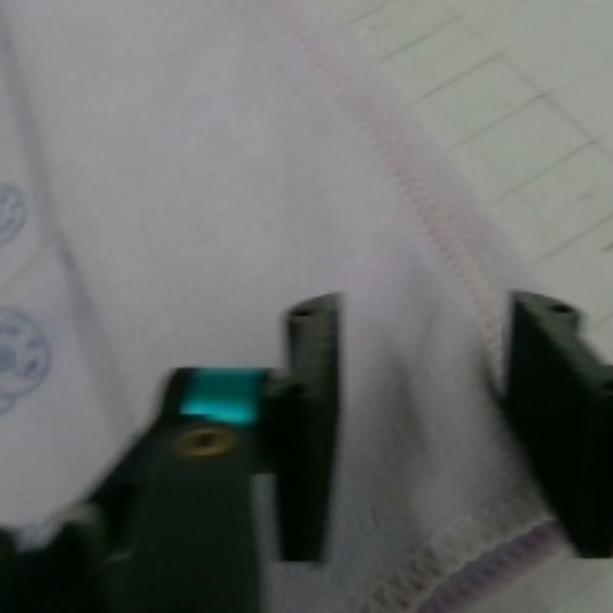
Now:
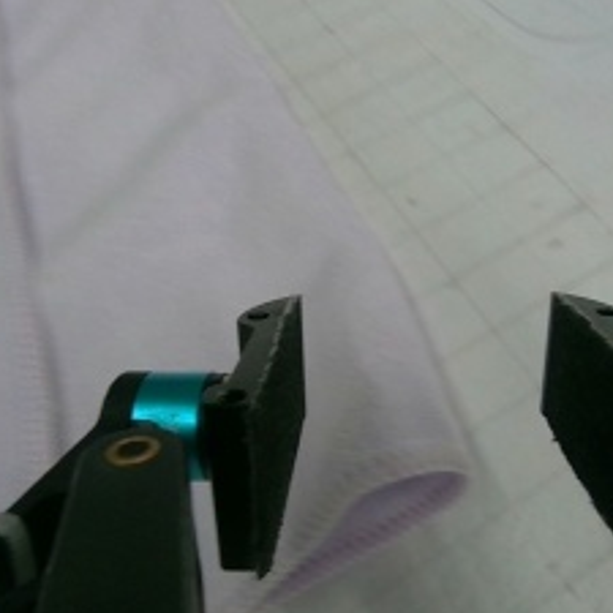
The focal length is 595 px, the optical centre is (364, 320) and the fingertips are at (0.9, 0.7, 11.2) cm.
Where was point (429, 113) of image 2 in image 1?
[452, 88]
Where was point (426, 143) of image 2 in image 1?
[449, 125]
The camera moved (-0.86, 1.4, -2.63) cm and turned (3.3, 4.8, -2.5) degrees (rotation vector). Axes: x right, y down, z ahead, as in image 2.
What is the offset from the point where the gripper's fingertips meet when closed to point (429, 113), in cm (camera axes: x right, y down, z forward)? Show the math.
Same point in image 1: (452, 88)
Lens distortion: small
Without the rotation = (452, 88) rotated by (-3.3, -4.8, 2.5) degrees = (409, 131)
Disparity in x = 409 − 429 = -20 px
Pixels from centre = 409 − 364 = 45 px
Depth = (focal length × move right − pixels from centre × move ahead) ÷ disparity = (595 × (-0.86) − 45 × (-2.63)) ÷ (-20) = (-511.7 − (-118.35)) ÷ (-20) = -393.35 ÷ (-20) = 19.7 cm
Right of the camera = (x − centre x) × depth ÷ focal length = (429 − 364) × 19.7 ÷ 595 = 2.2 cm
Down from the camera = (y − centre y) × depth ÷ focal length = (113 − 320) × 19.7 ÷ 595 = -6.9 cm
Offset = (right, down, depth) − fingertips = (2.2, -6.9, 19.7) − (0.9, 0.7, 11.2) = (1.3, -7.6, 8.5) cm
Between the fingers? no
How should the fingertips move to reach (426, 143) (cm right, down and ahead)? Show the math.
Same point in image 1: (449, 125)
Lens distortion: small
Without the rotation = (449, 125) rotated by (-3.3, -4.8, 2.5) degrees = (405, 167)
Disparity in y = 167 − 143 = 24 px
Pixels from centre = 167 − 320 = -153 px
Depth = (focal length × move down − pixels from centre × move ahead) ÷ disparity = (595 × 1.4 − (-153) × (-2.63)) ÷ 24 = (833 − 402.39) ÷ 24 = 430.61 ÷ 24 = 17.9 cm
Right of the camera = (x − centre x) × depth ÷ focal length = (426 − 364) × 17.9 ÷ 595 = 1.9 cm
Down from the camera = (y − centre y) × depth ÷ focal length = (143 − 320) × 17.9 ÷ 595 = -5.3 cm
Offset = (right, down, depth) − fingertips = (1.9, -5.3, 17.9) − (0.9, 0.7, 11.2) = (1.0, -6.0, 6.7) cm
Between the fingers? no
